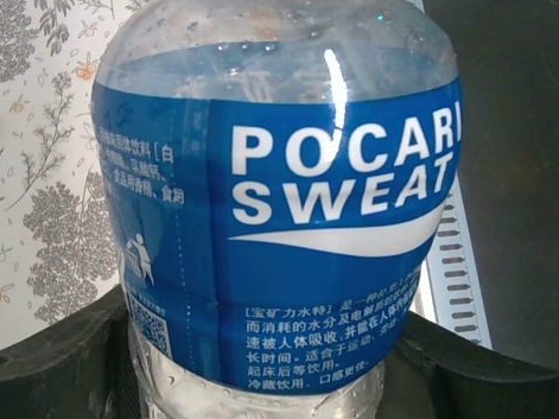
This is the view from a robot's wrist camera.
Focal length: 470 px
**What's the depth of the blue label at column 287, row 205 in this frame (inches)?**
2.3in

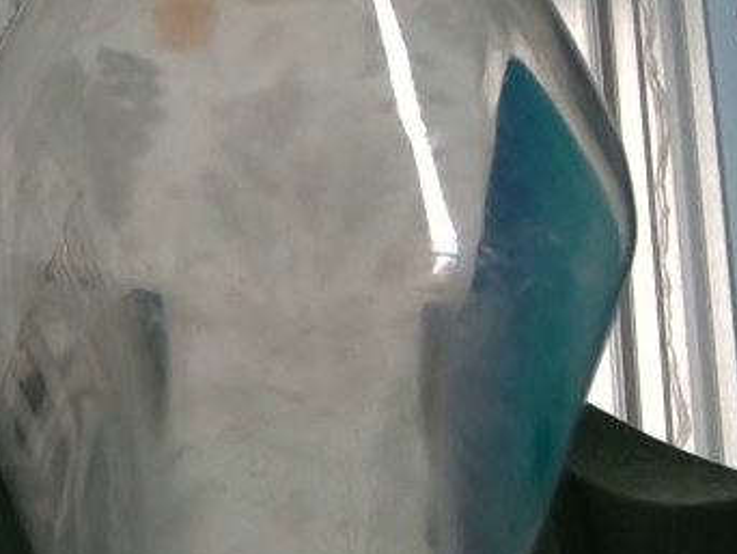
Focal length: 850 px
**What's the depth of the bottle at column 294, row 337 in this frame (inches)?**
2.1in

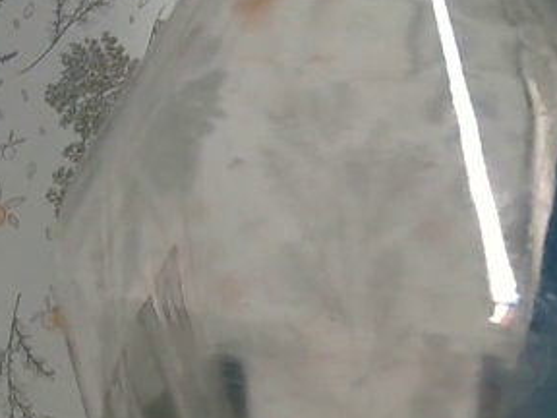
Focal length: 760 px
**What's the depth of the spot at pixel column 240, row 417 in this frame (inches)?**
2.3in

